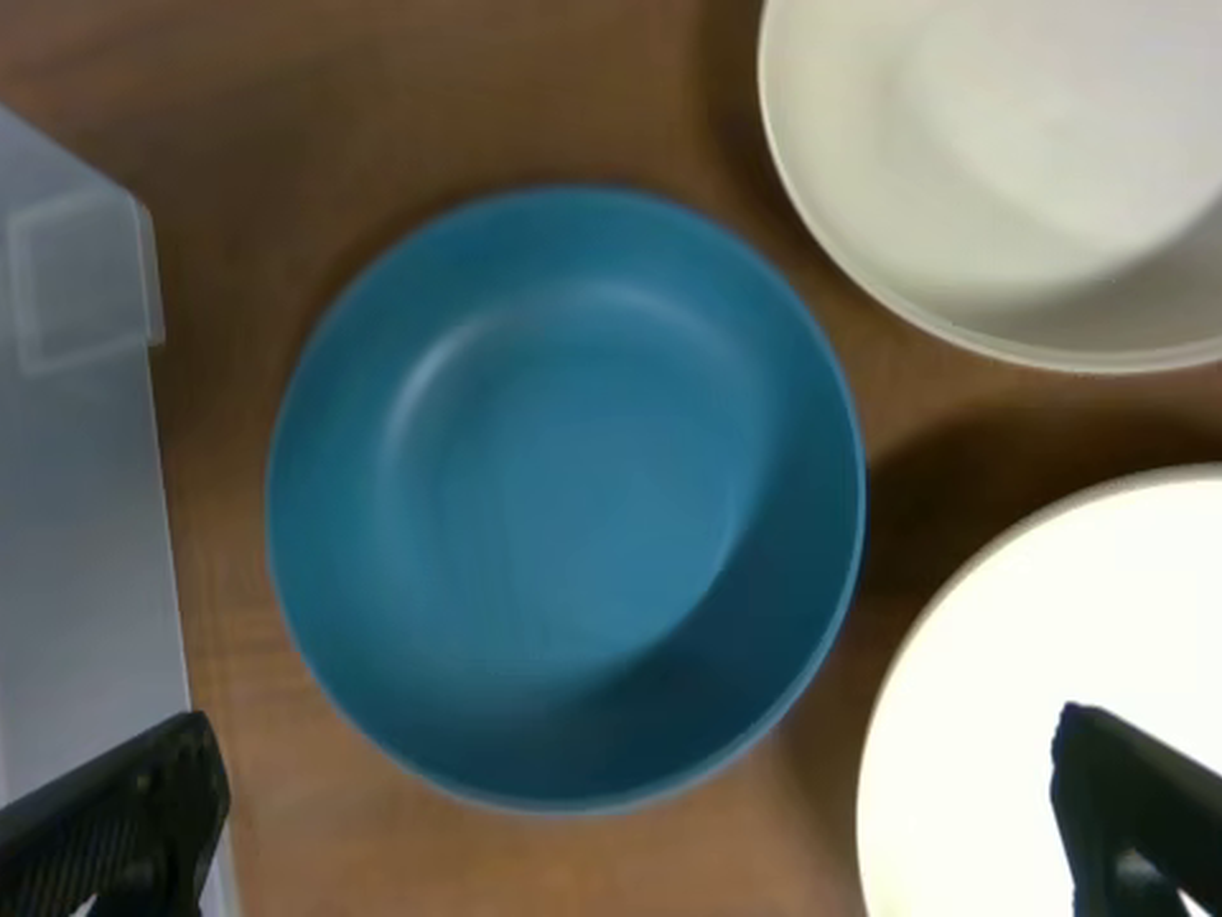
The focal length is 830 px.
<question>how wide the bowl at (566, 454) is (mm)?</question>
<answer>I'd estimate 200mm.</answer>
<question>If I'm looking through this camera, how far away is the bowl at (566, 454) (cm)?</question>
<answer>About 31.5cm from the camera.</answer>
